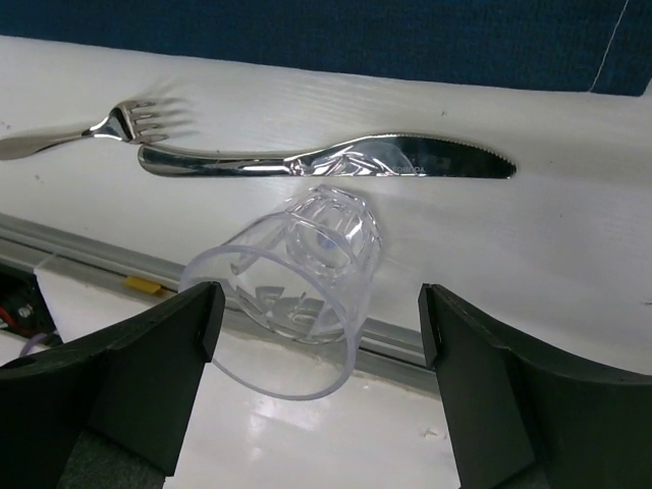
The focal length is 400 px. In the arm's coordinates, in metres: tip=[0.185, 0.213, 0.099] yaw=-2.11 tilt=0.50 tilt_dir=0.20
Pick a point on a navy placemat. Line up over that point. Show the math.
Navy placemat: pixel (535, 45)
Spot straight below the gripper: (381, 202)
Offset right in the image ≈ 0.061 m
Offset up in the image ≈ 0.081 m
Image right, in the arm's axes = (cos(yaw), sin(yaw)) = (cos(-2.11), sin(-2.11)) = (-0.513, -0.858)
Image up, in the arm's axes = (-sin(yaw), cos(yaw)) = (0.858, -0.513)
Move = offset right × image right + offset up × image up = 0.061 × (-0.513, -0.858) + 0.081 × (0.858, -0.513) = (0.038, -0.094) m
New position = tip + move = (0.185, 0.213) + (0.038, -0.094) = (0.223, 0.119) m
Distance to move = √(0.038² + (-0.094)²) = 0.101 m
Already lined up (within 0.02 m)? 0.101 ≥ 0.02, so no
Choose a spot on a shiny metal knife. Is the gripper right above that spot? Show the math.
Shiny metal knife: pixel (394, 153)
Spot straight below the gripper: (381, 202)
Offset right in the image ≈ 0.006 m
Offset up in the image ≈ 0.029 m
Image right, in the arm's axes = (cos(yaw), sin(yaw)) = (cos(-2.11), sin(-2.11)) = (-0.513, -0.858)
Image up, in the arm's axes = (-sin(yaw), cos(yaw)) = (0.858, -0.513)
Move = offset right × image right + offset up × image up = 0.006 × (-0.513, -0.858) + 0.029 × (0.858, -0.513) = (0.022, -0.020) m
New position = tip + move = (0.185, 0.213) + (0.022, -0.020) = (0.207, 0.193) m
Distance to move = √(0.022² + (-0.020)²) = 0.030 m
Lined up (within 0.02 m)? 0.030 ≥ 0.02, so no
